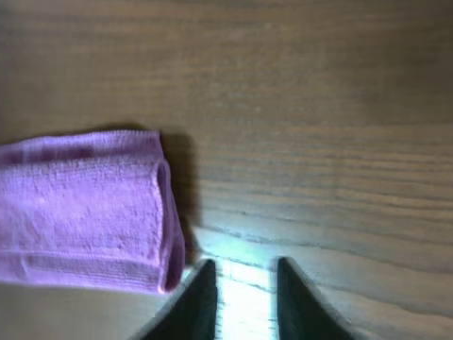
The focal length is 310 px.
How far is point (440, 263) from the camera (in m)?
0.171
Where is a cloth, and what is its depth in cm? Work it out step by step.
Location: (56, 212)
Opposite edges: (64, 136), (64, 284)
Size in pixels = 284 - 136 = 148 px
True size: about 12.0 cm
Distance from the camera = focal length * true size / size in pixels = 310 * 12.0 / 148 = 25.1 cm
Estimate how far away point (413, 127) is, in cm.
16.8
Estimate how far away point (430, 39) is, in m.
0.161
